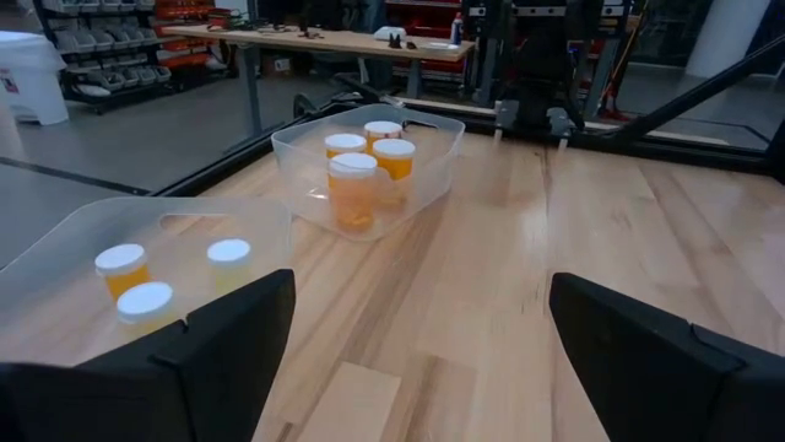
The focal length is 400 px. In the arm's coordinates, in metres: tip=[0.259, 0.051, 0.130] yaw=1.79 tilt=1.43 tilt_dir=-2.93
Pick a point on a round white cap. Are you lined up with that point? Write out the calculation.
Round white cap: at (390, 147)
Spot straight below the gripper: below the image
Offset right in the image ≈ -0.012 m
Offset up in the image ≈ 0.326 m
Image right, in the arm's axes = (cos(yaw), sin(yaw)) = (cos(1.79), sin(1.79)) = (-0.217, 0.976)
Image up, in the arm's axes = (-sin(yaw), cos(yaw)) = (-0.976, -0.217)
Move = offset right × image right + offset up × image up = -0.012 × (-0.217, 0.976) + 0.326 × (-0.976, -0.217) = (-0.316, -0.082) m
New position = tip + move = (0.259, 0.051) + (-0.316, -0.082) = (-0.057, -0.031) m
Length of the move = √((-0.316)² + (-0.082)²) = 0.326 m
Lined up (within 0.02 m)? 0.326 ≥ 0.02, so no
